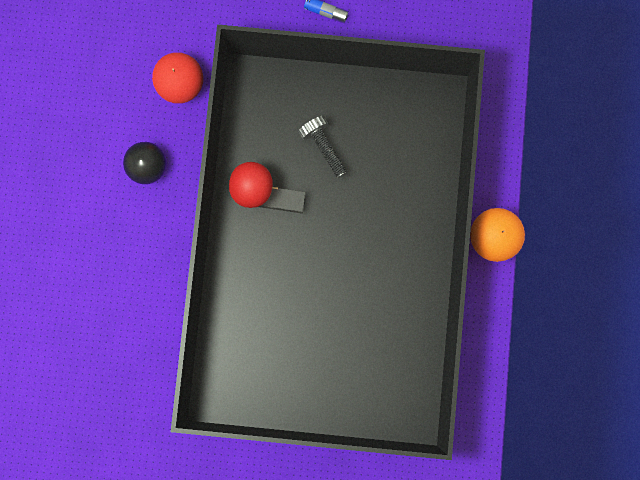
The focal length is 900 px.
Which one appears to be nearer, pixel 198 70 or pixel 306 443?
pixel 306 443

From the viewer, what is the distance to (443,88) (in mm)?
1454

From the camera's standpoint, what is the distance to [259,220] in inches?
56.35

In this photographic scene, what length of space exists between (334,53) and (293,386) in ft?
1.71

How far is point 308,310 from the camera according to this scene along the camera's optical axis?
1416 millimetres

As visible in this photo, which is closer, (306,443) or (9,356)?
(306,443)

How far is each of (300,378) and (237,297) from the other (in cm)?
16.0

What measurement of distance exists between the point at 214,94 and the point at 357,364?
1.534 ft

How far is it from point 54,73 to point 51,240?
27.1 cm

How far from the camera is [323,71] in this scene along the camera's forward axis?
1.46 metres

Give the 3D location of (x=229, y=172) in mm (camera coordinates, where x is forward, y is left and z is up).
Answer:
(1440, 144, 108)

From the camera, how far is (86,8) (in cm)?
147.2

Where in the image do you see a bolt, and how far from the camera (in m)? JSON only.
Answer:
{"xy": [323, 144], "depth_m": 1.414}

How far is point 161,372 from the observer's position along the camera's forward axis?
1.41 meters

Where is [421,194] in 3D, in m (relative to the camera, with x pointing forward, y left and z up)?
(1.436, -0.161, 0.072)

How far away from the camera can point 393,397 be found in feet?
4.60

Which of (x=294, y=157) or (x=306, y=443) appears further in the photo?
(x=294, y=157)

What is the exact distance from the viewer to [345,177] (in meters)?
1.44

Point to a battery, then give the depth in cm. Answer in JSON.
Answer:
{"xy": [326, 10], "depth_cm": 145.1}
